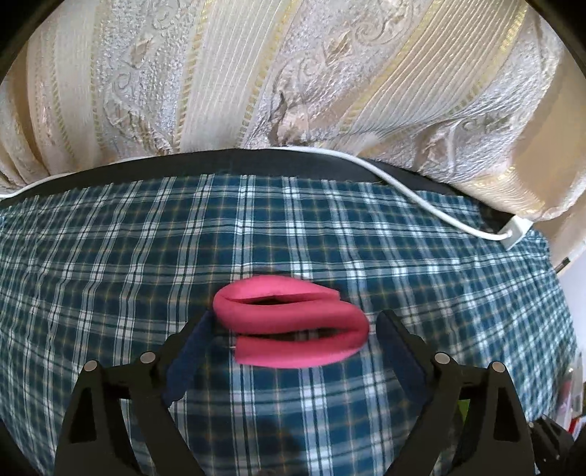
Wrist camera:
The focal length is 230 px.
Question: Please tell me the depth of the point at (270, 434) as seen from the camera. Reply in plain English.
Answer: In this image, the depth of the point at (270, 434) is roughly 3 in.

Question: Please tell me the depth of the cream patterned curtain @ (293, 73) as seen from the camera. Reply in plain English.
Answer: In this image, the depth of the cream patterned curtain @ (293, 73) is roughly 6 in.

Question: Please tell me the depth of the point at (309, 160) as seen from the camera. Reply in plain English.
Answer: In this image, the depth of the point at (309, 160) is roughly 9 in.

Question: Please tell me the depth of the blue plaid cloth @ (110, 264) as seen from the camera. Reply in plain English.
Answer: In this image, the depth of the blue plaid cloth @ (110, 264) is roughly 5 in.

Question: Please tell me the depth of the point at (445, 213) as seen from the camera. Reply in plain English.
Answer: In this image, the depth of the point at (445, 213) is roughly 9 in.

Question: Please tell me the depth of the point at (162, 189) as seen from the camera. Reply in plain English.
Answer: In this image, the depth of the point at (162, 189) is roughly 7 in.

